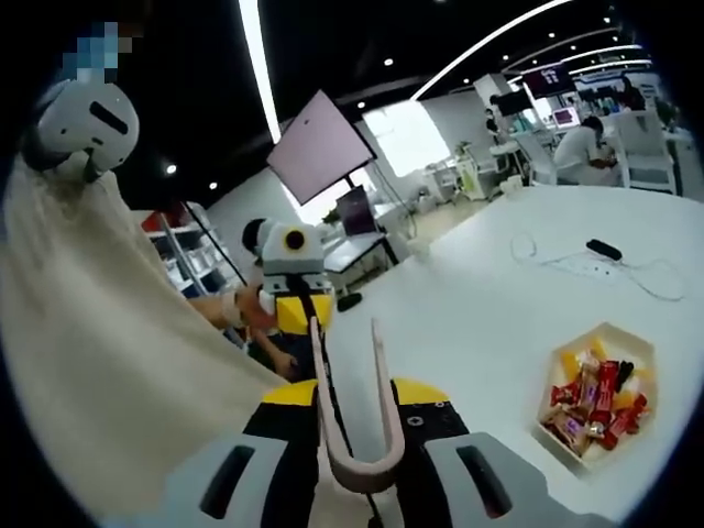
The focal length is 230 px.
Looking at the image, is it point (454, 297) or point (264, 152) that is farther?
point (264, 152)

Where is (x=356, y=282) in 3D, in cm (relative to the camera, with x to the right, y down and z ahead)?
(1.5, 12.1, 295.0)

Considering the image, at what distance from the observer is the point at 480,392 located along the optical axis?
0.958 ft

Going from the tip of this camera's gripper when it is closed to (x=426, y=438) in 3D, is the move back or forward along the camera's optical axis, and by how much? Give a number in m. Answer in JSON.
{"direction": "back", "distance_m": 0.070}

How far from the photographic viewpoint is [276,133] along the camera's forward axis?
3.053 meters

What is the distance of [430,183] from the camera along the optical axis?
14.850 ft

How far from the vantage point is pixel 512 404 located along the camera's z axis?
0.239 m

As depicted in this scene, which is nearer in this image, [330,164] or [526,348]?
[526,348]

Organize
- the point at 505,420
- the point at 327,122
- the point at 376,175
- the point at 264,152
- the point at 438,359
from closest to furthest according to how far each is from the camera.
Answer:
the point at 505,420 → the point at 438,359 → the point at 327,122 → the point at 264,152 → the point at 376,175

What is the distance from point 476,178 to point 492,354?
3.848 meters

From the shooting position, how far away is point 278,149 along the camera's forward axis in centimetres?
100.0

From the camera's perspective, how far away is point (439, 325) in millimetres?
492

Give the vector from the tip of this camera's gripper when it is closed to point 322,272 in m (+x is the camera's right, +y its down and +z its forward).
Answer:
(-0.053, -0.056, 0.168)

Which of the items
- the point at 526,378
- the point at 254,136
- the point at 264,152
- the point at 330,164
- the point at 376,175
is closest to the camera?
the point at 526,378

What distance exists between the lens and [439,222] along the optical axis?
3.678 metres

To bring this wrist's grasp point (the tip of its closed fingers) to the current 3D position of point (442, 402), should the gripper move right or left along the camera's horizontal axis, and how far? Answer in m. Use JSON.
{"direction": "right", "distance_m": 0.023}

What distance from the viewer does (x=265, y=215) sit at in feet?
14.228

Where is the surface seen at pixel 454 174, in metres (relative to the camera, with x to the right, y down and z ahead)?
(1.943, -1.929, 3.999)

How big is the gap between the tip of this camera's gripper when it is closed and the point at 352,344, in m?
0.494

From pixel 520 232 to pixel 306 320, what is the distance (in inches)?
29.08

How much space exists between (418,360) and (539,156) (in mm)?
2062

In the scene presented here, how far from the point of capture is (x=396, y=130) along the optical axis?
4598 millimetres

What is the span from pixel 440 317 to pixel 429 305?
0.222 ft

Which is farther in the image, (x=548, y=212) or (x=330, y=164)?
(x=330, y=164)

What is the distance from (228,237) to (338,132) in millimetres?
4360

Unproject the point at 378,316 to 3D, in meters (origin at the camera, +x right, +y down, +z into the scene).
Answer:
(0.067, 0.126, 0.666)

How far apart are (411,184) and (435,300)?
16.037ft
